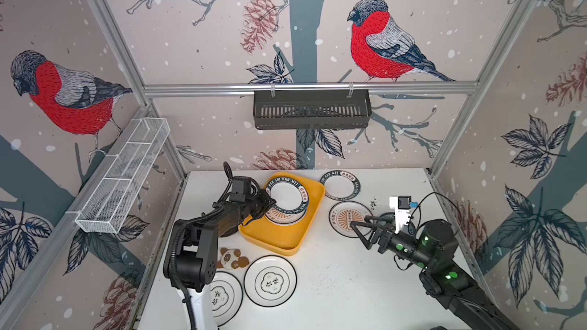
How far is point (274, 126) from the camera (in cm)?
92.5
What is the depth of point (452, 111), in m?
1.04
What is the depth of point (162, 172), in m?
1.12
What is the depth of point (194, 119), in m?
1.06
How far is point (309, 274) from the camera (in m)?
0.91
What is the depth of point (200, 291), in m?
0.55
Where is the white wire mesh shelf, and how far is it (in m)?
(151, 132), 0.939 m
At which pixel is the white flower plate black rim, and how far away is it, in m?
(270, 280), 0.894 m
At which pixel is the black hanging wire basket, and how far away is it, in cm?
(350, 108), 95.4 cm
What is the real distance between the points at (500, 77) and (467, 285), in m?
0.75
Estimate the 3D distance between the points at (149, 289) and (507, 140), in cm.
125.0
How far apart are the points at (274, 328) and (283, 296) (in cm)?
9.8
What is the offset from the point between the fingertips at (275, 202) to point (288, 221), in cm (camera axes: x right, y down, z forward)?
5.0, 7.5, 1.5
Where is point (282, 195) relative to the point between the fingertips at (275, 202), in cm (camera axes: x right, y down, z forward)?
2.5, -2.5, 9.2
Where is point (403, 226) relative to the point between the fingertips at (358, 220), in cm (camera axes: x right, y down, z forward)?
9.5, 0.8, -6.5
